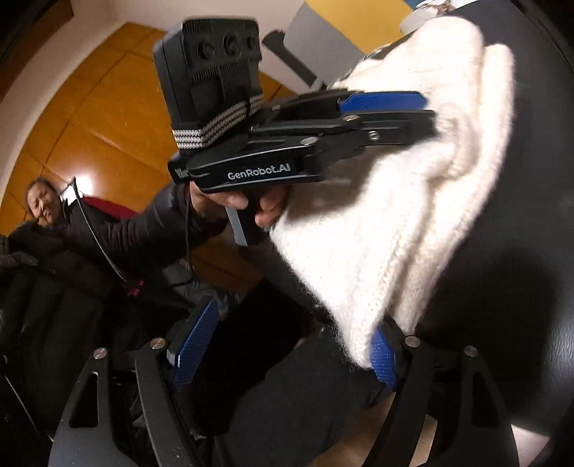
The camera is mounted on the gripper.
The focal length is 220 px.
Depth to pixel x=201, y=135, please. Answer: 12.0 centimeters
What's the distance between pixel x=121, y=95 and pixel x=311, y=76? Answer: 137.8 centimeters
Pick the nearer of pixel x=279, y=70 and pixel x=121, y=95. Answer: Pixel x=121, y=95
